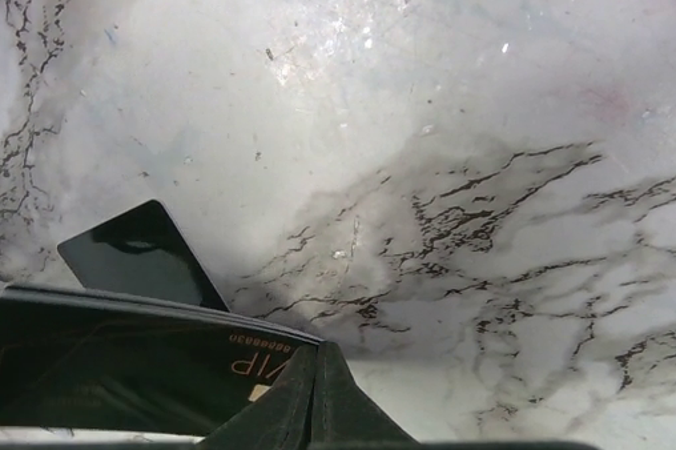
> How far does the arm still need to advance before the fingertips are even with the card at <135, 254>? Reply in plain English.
30 mm more.
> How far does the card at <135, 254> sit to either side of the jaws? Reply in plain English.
Something like 57 mm left.
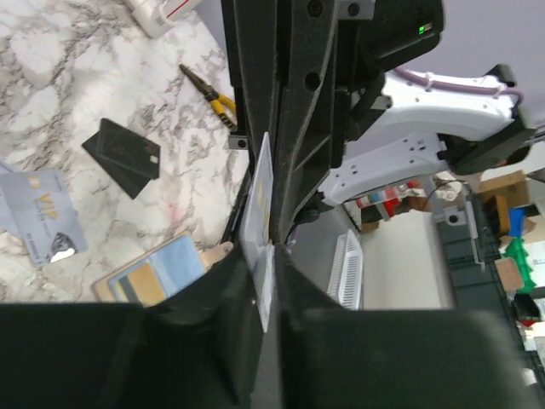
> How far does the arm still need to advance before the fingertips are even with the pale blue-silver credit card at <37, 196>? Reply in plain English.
132 mm more.
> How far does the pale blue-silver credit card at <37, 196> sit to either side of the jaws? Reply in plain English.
Something like 223 mm left.
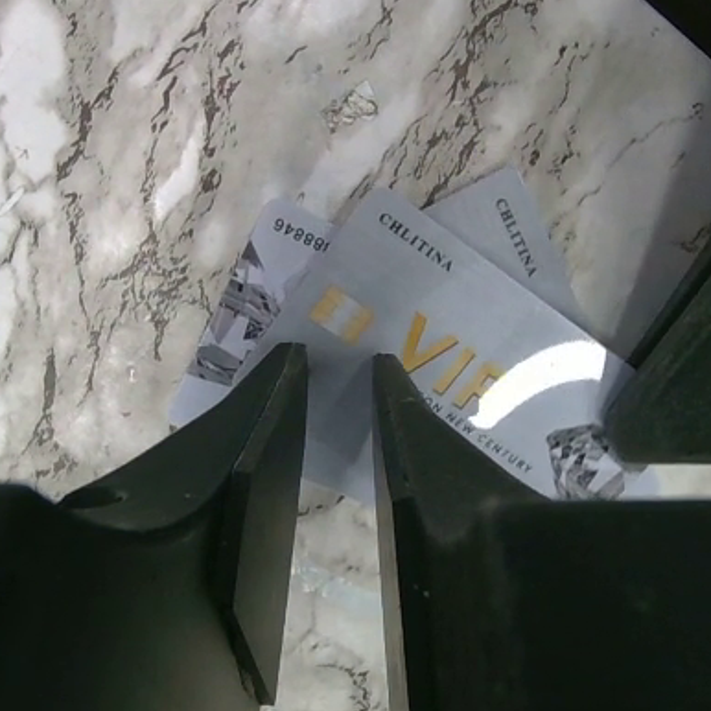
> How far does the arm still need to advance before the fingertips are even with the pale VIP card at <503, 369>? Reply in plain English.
5 mm more.
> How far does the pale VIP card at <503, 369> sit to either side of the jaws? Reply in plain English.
Something like 37 mm right.
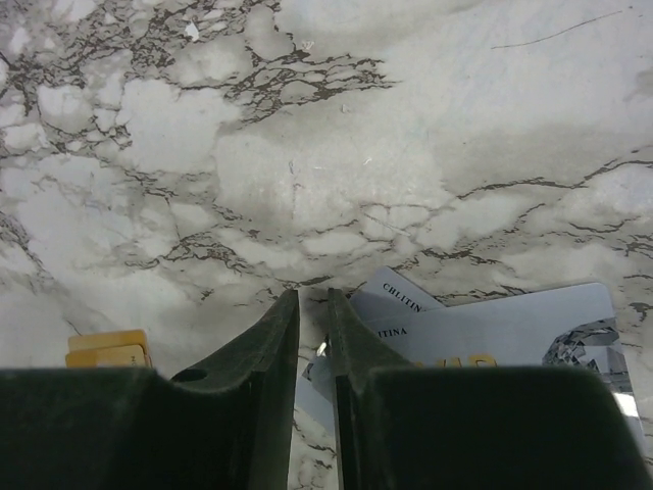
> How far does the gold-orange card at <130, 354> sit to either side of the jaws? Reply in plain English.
Something like 89 mm left.
